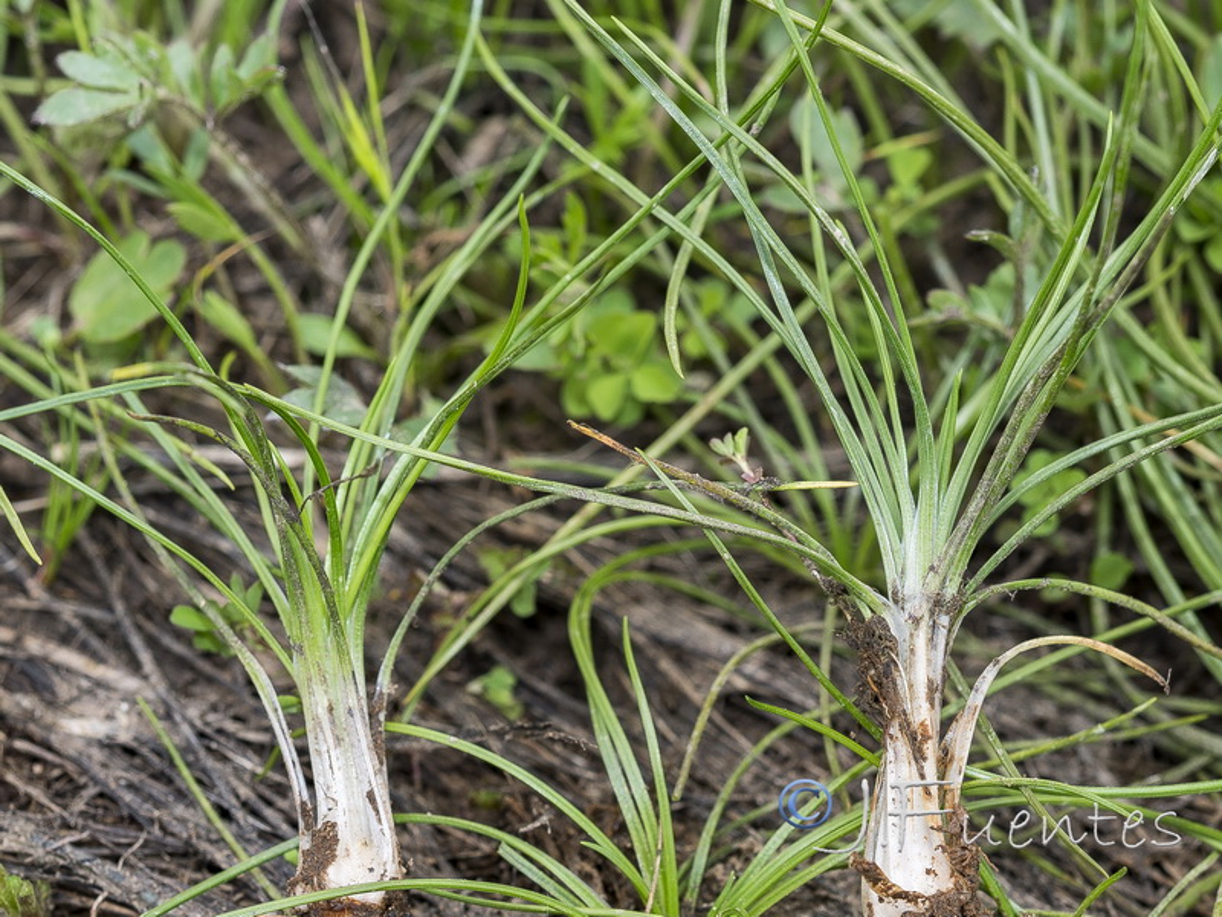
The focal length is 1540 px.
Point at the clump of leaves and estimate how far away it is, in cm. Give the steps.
Position in the image: (153, 78)
Endpoints: (40, 106), (275, 66)
Span in pixels = √((275 − 40)² + (106 − 66)²) = 238 px
Real span ≈ 4.2 cm
Depth = focal length × real span / span in pixels = 1540 × 4.2 / 238 = 27.2 cm
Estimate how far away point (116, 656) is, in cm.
27.6
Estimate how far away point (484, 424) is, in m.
0.305
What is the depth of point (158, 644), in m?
0.278
